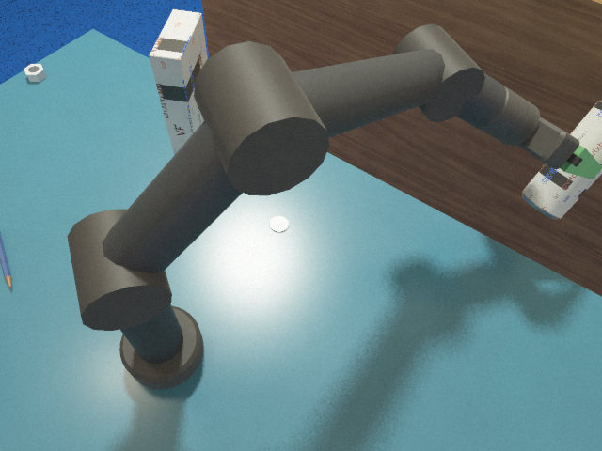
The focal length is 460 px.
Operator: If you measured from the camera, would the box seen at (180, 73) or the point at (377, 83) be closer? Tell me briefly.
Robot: The closer one is the point at (377, 83).
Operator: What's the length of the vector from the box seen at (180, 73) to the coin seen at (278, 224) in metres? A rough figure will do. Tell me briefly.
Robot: About 0.21 m, straight-line.
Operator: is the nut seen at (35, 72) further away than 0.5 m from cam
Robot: yes
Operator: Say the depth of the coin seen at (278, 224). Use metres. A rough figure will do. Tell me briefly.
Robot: About 0.59 m.
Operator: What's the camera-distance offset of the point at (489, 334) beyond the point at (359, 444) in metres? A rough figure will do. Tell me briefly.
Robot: Roughly 0.07 m.
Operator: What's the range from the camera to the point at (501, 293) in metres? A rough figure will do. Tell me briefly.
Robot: I'd say 0.56 m.
